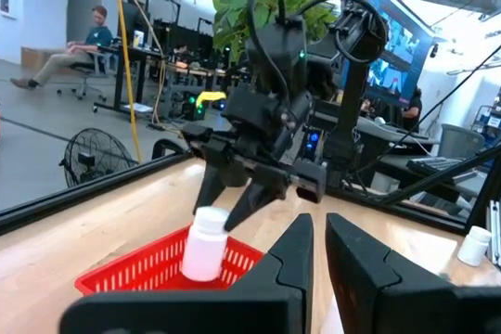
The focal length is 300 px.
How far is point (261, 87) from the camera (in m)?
0.33
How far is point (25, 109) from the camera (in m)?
3.40
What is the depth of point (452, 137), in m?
1.89
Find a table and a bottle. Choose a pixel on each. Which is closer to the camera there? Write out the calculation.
Table: at (120, 215), depth ≈ 44.3 cm
Bottle: at (205, 243), depth ≈ 30.1 cm
Comparison: 30.1 < 44.3
Closer to the camera: bottle
